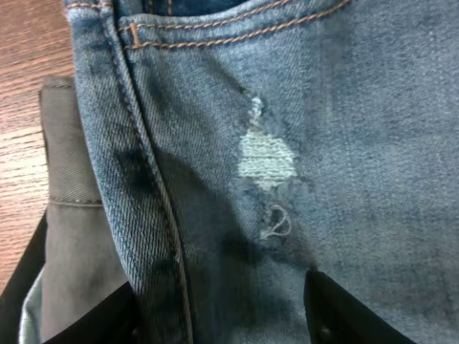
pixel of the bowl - Bowl not found
